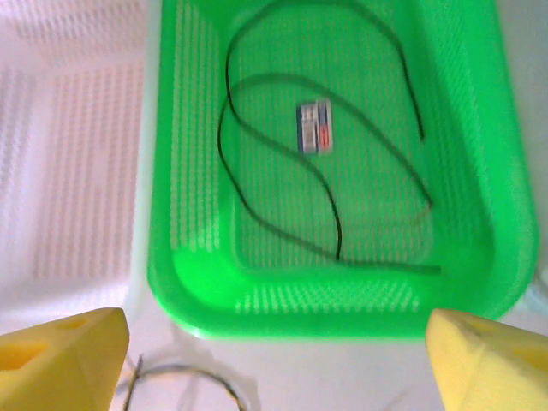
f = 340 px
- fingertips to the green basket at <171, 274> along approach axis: 13 centimeters
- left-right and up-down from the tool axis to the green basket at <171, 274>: 8 centimeters left / 9 centimeters down
